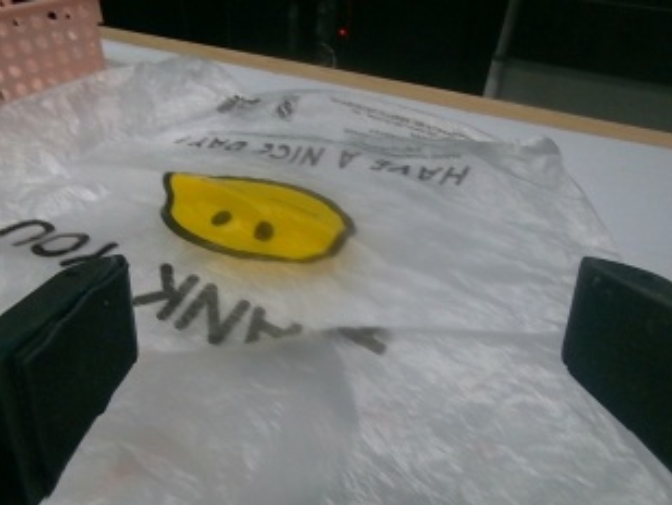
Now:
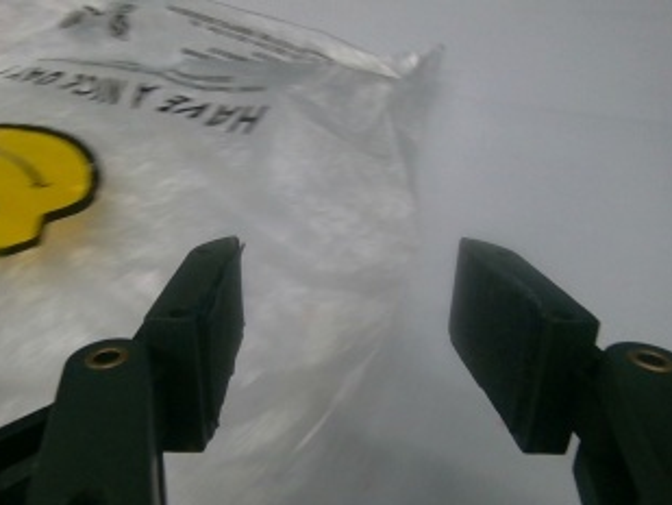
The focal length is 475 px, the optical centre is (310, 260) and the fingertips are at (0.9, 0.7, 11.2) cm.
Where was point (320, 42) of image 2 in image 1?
[464, 129]
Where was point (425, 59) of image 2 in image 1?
[544, 143]
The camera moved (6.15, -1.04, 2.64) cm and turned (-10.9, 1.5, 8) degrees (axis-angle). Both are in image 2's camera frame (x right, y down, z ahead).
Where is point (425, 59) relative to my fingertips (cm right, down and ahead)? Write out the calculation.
Match in image 1: (544, 143)
Lens distortion: small
Corrected for the turn = (544, 143) rotated by (10.9, -1.5, -8) degrees = (520, 10)
Parallax in x = 520 − 425 = 95 px
Pixels from centre = 520 − 310 = 210 px
Depth = (focal length × move right − pixels from centre × move ahead) ÷ parallax = (475 × 6.15 − 210 × 2.64) ÷ 95 = (2921.25 − 554.4) ÷ 95 = 2366.85 ÷ 95 = 24.9 cm
Right of the camera = (x − centre x) × depth ÷ focal length = (425 − 310) × 24.9 ÷ 475 = 6.0 cm
Down from the camera = (y − centre y) × depth ÷ focal length = (59 − 260) × 24.9 ÷ 475 = -10.5 cm
Offset = (right, down, depth) − fingertips = (6.0, -10.5, 24.9) − (0.9, 0.7, 11.2) = (5.1, -11.2, 13.7) cm
Between the fingers? no
